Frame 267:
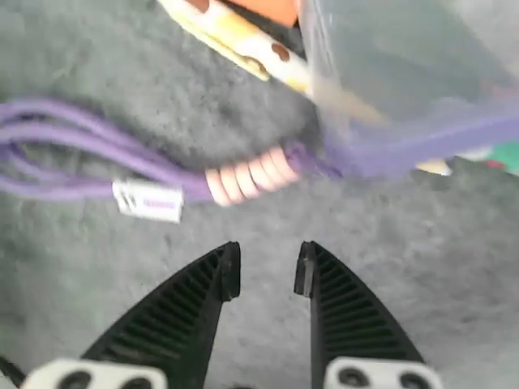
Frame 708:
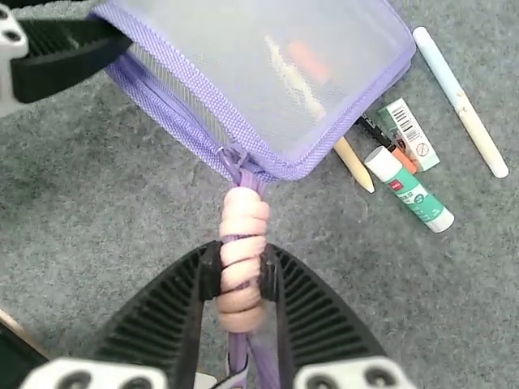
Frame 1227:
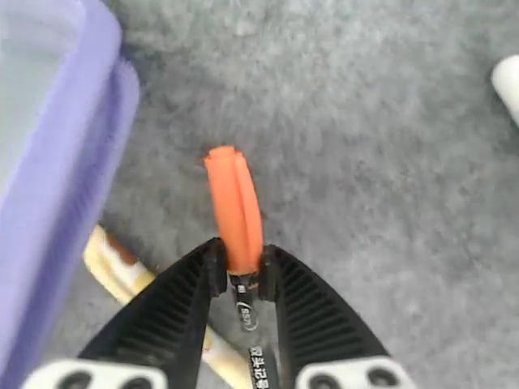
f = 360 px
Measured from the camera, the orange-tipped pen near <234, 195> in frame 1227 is 11.7 cm away.
